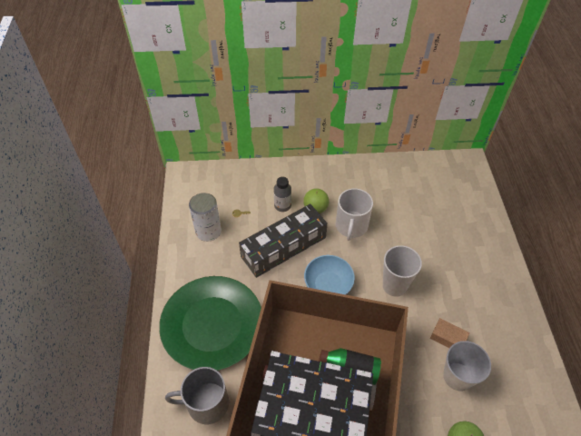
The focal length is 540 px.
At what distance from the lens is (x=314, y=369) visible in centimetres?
102.7

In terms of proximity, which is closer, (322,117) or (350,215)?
(350,215)

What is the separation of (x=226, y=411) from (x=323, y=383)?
0.779 feet

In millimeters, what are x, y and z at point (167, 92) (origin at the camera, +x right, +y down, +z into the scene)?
(-301, -308, 1317)

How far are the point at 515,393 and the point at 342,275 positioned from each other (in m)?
0.451

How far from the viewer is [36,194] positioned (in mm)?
1224

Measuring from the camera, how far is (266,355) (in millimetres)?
1181

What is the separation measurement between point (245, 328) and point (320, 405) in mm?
295

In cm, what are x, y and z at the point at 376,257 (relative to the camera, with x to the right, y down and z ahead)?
(21.4, 9.9, 133.5)

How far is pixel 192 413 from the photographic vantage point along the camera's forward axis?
1053mm

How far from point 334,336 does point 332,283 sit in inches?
5.28

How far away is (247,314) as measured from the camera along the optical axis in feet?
4.040

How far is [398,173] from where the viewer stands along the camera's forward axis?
149.8 cm

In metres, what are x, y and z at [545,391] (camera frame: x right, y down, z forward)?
(0.543, 0.371, 1.138)

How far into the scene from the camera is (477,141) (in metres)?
1.531

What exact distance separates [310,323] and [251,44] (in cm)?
65.1

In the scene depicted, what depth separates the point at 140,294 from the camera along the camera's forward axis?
197.1 cm

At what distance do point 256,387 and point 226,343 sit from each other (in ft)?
0.394

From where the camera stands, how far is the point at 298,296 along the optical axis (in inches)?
46.40
